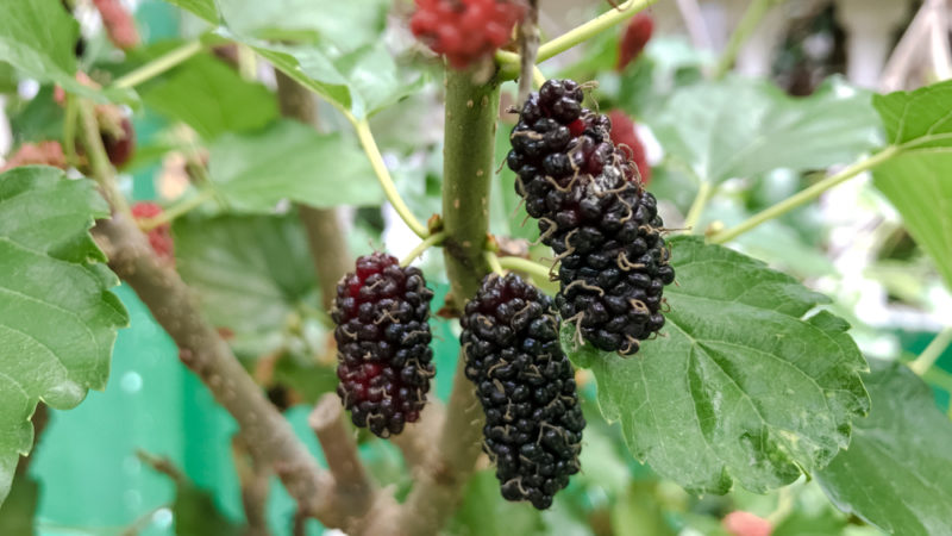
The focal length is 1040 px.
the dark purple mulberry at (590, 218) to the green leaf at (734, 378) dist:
31 millimeters.
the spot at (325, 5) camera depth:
214 millimeters.
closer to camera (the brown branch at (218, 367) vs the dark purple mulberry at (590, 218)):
The dark purple mulberry.
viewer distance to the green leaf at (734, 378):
122 millimeters.
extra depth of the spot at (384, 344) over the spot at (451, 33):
29 millimeters.
